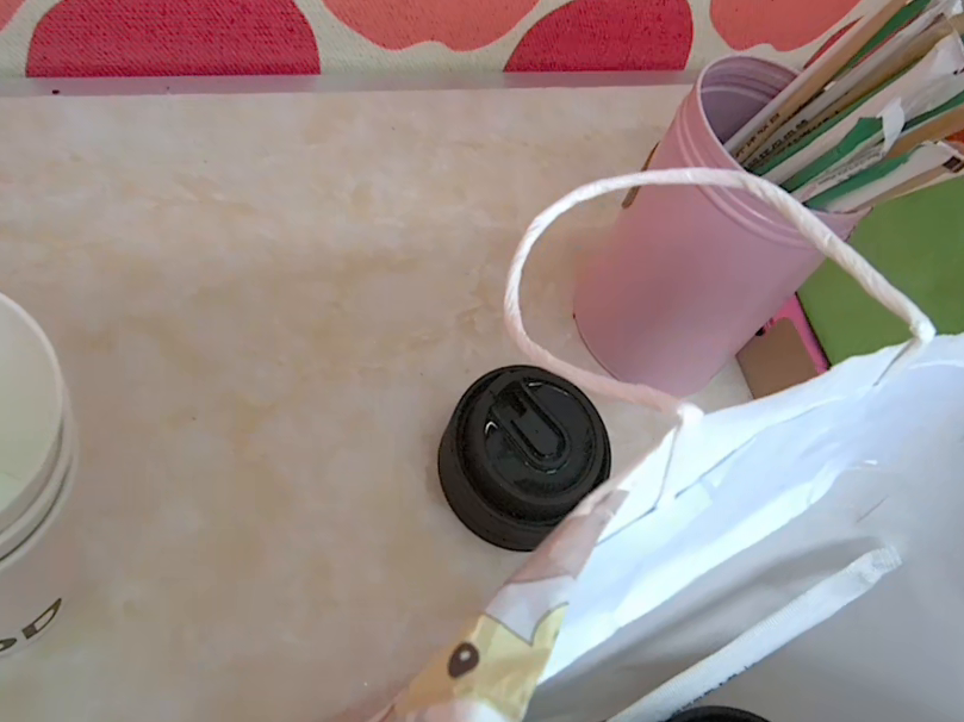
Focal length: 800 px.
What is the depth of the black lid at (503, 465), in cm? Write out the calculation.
Physical span ~ 9.1 cm
Endpoints: (455, 512), (581, 391)
Apparent span = sqrt((581 - 455)**2 + (512 - 391)**2) = 175 px
Depth = focal length * physical span / apparent span = 800 * 9.1 / 175 = 41.6 cm
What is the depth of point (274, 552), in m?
0.390
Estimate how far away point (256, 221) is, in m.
0.475
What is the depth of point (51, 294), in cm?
41.4
